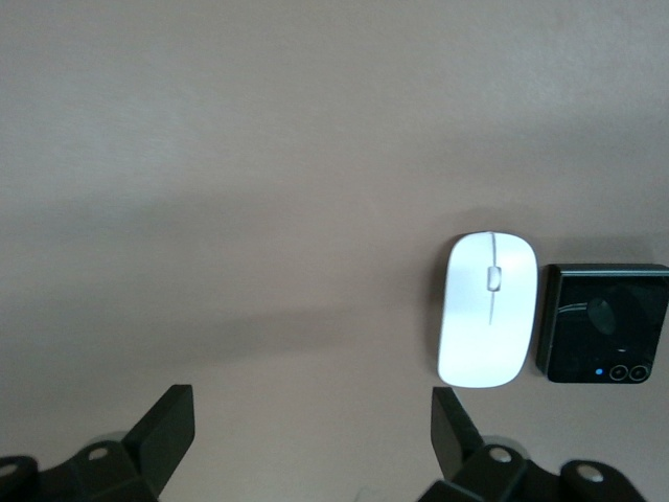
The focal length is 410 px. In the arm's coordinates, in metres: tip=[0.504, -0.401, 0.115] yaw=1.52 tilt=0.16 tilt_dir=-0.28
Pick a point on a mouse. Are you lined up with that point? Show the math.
Mouse: pixel (491, 271)
Spot straight below the gripper: (329, 301)
Error right in the image: about 0.104 m
Error up in the image: about 0.027 m
Image right, in the arm's axes = (cos(yaw), sin(yaw)) = (cos(1.52), sin(1.52)) = (0.051, 0.999)
Image up, in the arm's axes = (-sin(yaw), cos(yaw)) = (-0.999, 0.051)
Move = error right * image right + error up * image up = 0.104 * (0.051, 0.999) + 0.027 * (-0.999, 0.051) = (-0.022, 0.105) m
Target = tip + move = (0.504, -0.401) + (-0.022, 0.105) = (0.482, -0.296) m
Length of the move = sqrt((-0.022)^2 + 0.105^2) = 0.107 m
Lined up (within 0.02 m)? 0.107 >= 0.02, so no
